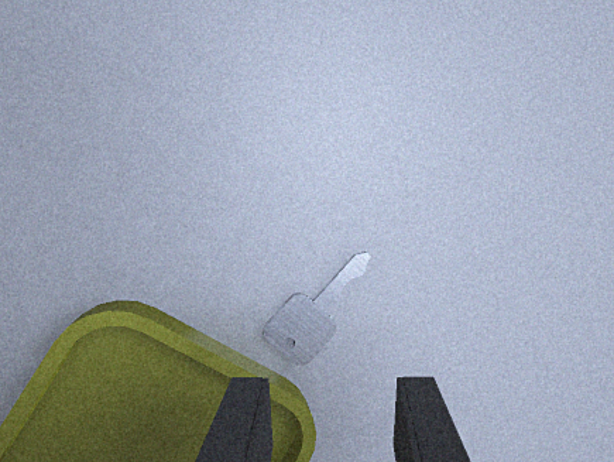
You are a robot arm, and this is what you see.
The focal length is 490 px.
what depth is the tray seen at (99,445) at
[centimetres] Close to 14.8 centimetres.
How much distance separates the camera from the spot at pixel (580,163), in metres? That's 0.170 metres.
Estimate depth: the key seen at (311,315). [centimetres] The camera is 15.5 centimetres from the key seen at (311,315).
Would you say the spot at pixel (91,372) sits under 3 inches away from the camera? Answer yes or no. no
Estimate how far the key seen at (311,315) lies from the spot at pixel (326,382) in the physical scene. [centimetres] 2.5 centimetres or so.
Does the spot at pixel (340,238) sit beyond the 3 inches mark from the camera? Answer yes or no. yes
